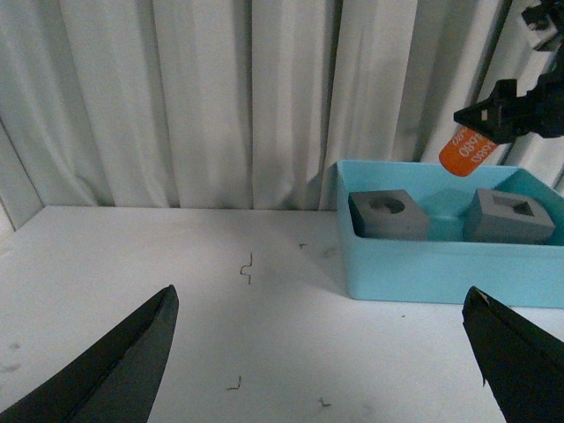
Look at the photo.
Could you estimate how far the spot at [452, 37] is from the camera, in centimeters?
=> ~50.3 centimeters.
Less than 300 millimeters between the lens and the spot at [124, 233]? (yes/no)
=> No.
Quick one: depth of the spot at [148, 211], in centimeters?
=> ~64.7 centimeters.
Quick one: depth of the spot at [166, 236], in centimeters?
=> ~58.0 centimeters.
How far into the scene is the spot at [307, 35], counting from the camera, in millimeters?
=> ~484 millimeters.
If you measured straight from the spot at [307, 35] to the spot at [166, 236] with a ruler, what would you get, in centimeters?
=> ~37.6 centimeters.
